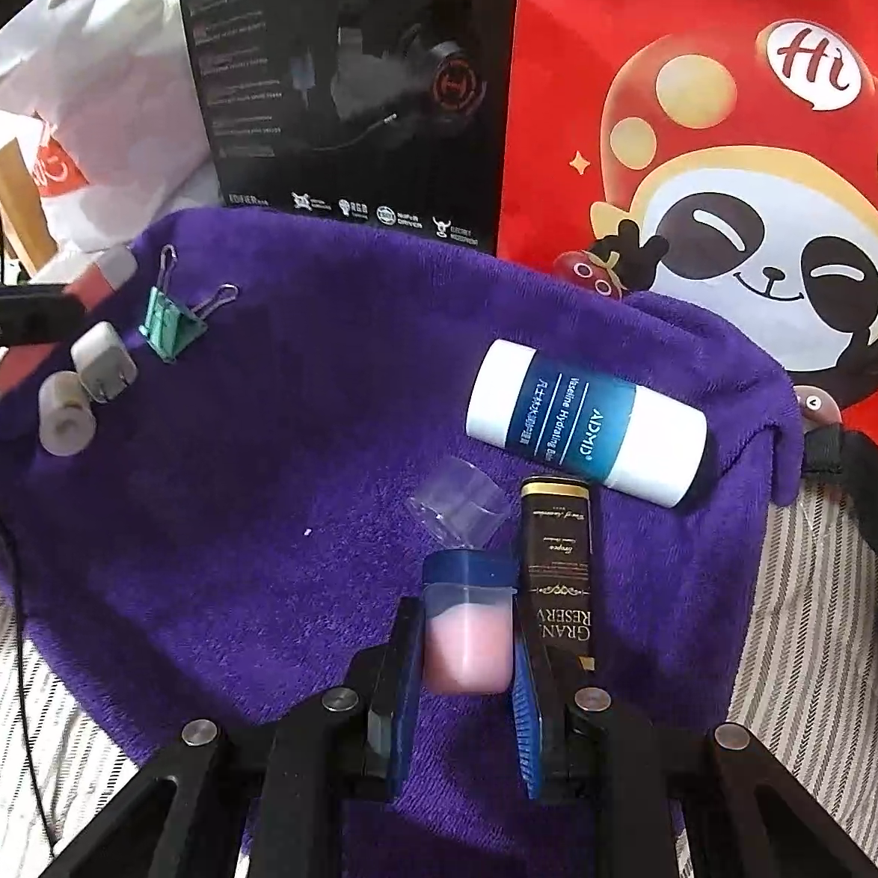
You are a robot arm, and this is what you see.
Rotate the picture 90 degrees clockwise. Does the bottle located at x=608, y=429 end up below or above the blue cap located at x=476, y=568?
Below
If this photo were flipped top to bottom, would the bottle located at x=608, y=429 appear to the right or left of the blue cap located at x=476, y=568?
Right
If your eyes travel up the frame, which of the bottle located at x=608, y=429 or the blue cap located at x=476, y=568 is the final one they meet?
The bottle
